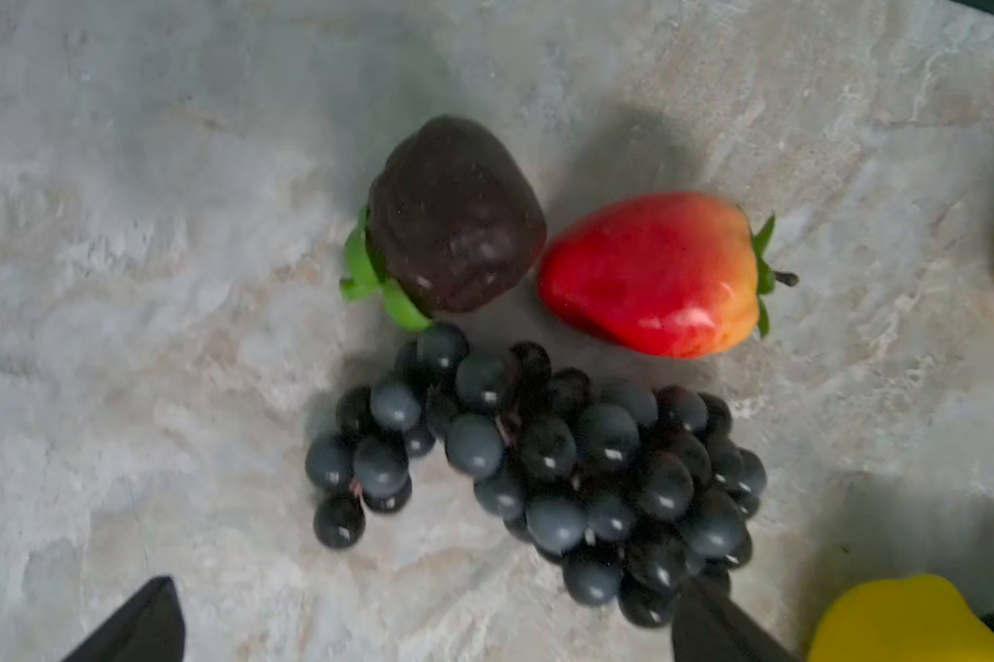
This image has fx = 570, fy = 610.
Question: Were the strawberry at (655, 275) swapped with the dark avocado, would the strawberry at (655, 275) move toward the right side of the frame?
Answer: no

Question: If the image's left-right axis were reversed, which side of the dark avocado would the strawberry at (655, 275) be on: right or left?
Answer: left

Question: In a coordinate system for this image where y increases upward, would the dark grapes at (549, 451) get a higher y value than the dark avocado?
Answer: no

